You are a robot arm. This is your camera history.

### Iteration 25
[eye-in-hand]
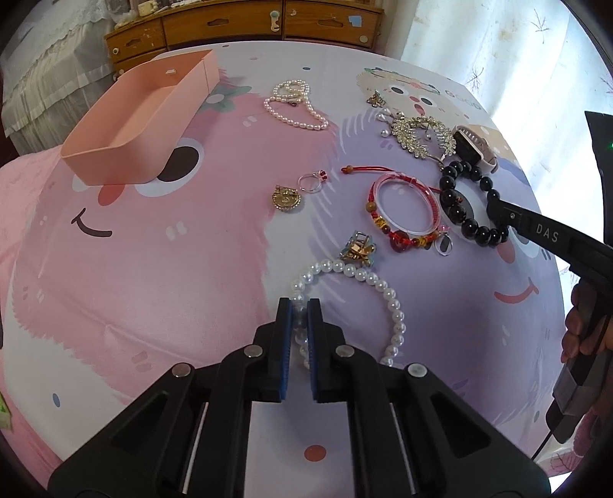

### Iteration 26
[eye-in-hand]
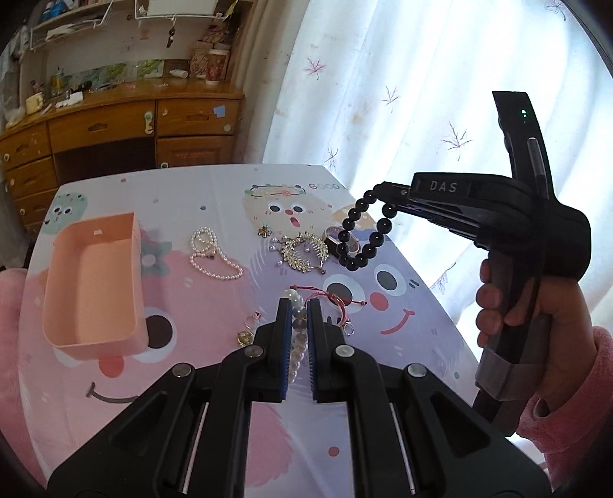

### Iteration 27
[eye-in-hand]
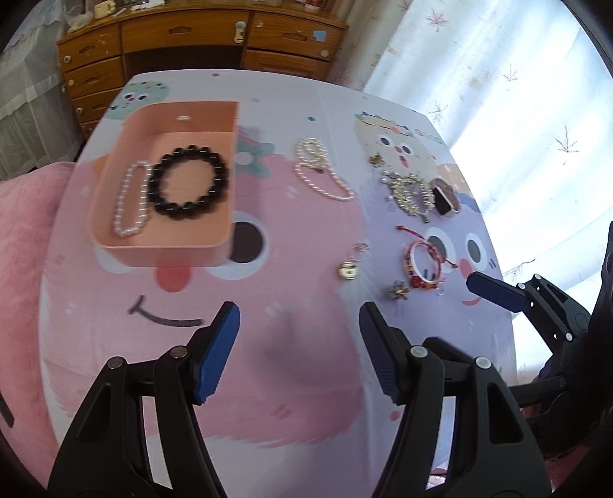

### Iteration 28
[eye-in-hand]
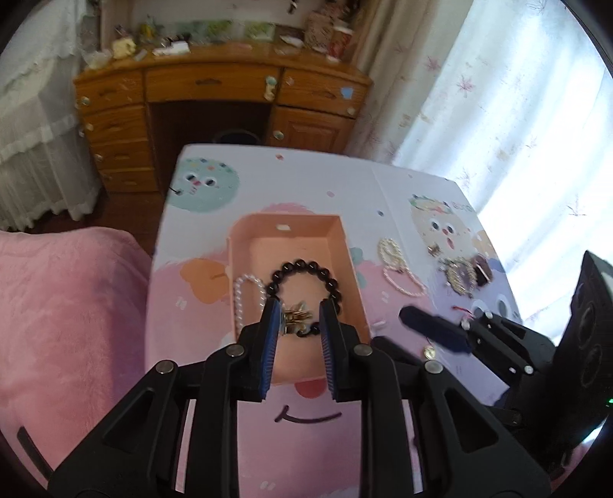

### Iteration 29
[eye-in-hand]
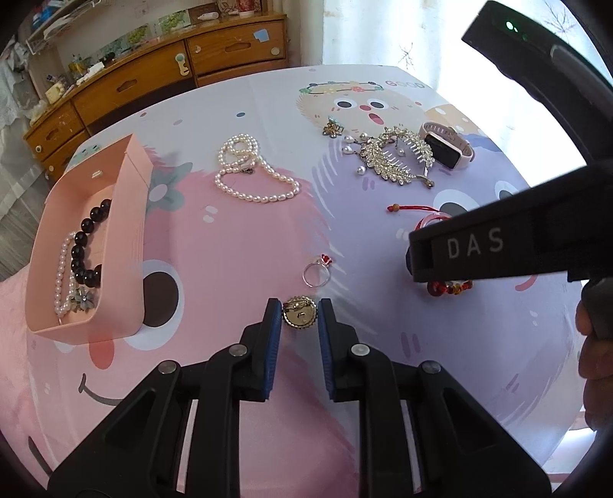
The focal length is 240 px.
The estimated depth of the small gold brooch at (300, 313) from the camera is 13.2 centimetres.
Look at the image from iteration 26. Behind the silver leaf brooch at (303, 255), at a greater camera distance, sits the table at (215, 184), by 6.6 centimetres.
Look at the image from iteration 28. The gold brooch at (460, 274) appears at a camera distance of 35.0 centimetres.
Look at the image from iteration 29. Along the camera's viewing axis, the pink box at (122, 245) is 13.2 centimetres out.
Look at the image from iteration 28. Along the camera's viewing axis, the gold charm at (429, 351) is 25.7 centimetres out.
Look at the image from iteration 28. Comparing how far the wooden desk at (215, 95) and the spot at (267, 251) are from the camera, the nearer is the spot at (267, 251).
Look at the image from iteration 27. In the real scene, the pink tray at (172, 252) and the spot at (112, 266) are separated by 8.2 centimetres, point to point.
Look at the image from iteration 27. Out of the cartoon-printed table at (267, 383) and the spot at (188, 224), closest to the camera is the cartoon-printed table at (267, 383).
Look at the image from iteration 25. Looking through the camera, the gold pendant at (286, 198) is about 15.9 centimetres away.
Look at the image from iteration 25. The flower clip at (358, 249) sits 14.2 centimetres from the camera.
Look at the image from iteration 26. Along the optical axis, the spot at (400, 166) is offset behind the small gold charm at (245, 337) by 15.3 centimetres.
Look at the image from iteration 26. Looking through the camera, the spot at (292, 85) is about 53.9 centimetres away.
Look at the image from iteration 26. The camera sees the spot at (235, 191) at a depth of 43.5 centimetres.
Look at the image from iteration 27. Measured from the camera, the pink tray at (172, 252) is 15.9 centimetres away.
